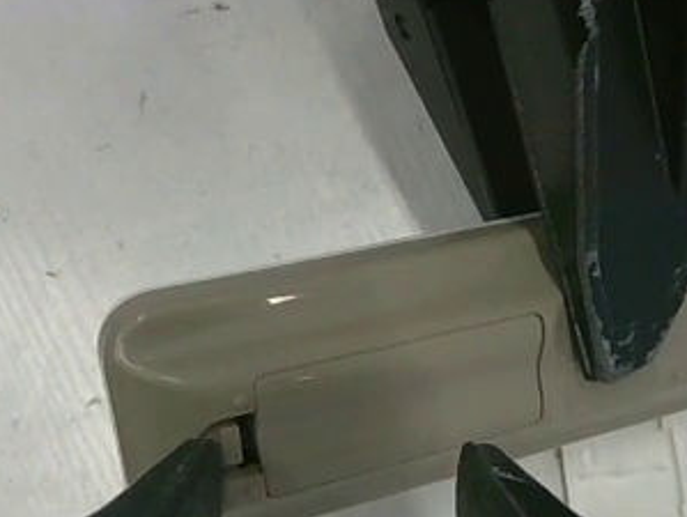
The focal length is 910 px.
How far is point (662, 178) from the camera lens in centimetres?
15.8

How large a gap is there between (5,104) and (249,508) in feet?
0.462

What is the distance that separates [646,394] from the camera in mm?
179

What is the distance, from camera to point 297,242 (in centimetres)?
23.1

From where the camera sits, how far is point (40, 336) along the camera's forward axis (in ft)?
0.753

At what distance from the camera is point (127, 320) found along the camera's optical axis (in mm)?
144

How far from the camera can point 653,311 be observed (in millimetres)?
166

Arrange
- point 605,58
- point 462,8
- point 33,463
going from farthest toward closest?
point 33,463 → point 462,8 → point 605,58

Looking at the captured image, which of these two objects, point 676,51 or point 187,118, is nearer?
point 676,51

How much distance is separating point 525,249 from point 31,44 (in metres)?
0.148

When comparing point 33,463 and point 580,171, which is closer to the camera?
point 580,171

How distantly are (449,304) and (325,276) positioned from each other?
0.023m

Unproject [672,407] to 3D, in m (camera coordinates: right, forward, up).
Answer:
(0.069, 0.187, -0.032)

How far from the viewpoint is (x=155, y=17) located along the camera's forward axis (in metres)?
0.243

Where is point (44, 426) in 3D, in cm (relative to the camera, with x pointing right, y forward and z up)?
(-7.5, 22.5, -4.2)

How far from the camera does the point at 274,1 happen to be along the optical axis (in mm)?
243

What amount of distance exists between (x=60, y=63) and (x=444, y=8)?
4.57 inches

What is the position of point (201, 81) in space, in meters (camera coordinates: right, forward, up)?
(-0.037, 0.240, 0.045)

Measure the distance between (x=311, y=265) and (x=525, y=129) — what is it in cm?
4.2

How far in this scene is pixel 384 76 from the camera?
0.238m

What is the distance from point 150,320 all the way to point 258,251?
0.088 m

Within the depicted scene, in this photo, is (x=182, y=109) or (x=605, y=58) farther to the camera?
(x=182, y=109)

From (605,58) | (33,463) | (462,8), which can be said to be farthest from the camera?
(33,463)
